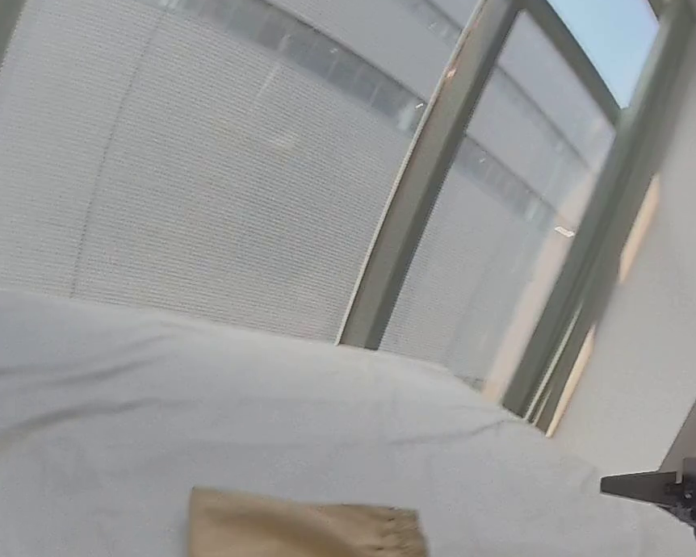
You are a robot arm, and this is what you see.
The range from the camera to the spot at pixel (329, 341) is 161.5 cm.
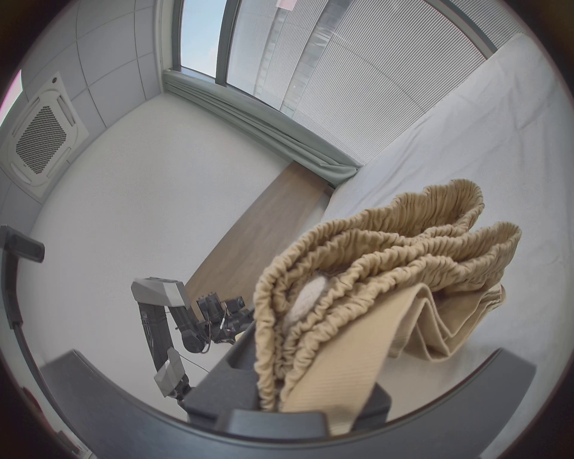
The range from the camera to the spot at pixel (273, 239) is 106.6 cm.
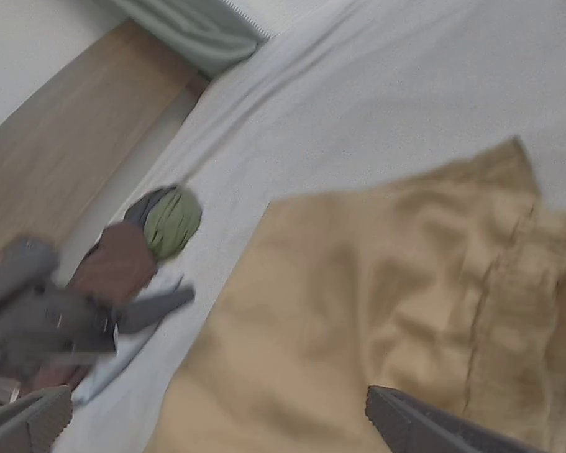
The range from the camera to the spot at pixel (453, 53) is 29.6 cm.
